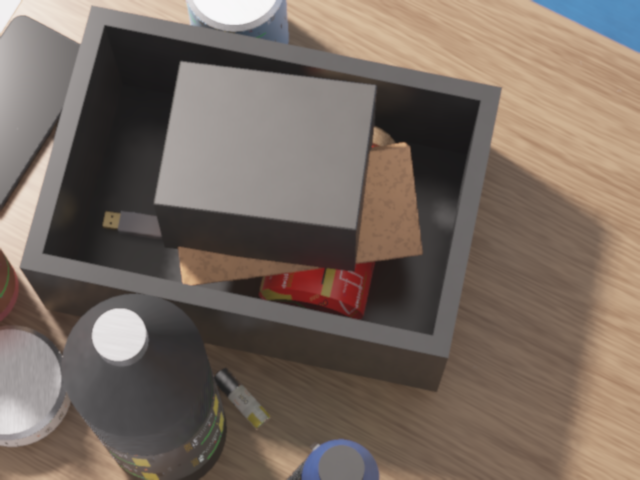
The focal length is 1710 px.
[INFO] true distance the box at x=266, y=166 to the battery at x=241, y=398: 0.7 ft
[INFO] true distance the bottle at x=146, y=388 to the spot at pixel x=16, y=179: 1.2 ft
[INFO] true distance the spot at pixel x=238, y=34 to the spot at pixel x=9, y=125: 0.7 ft
[INFO] true distance the spot at pixel x=338, y=101 to the USB stick at x=133, y=224: 0.7 ft
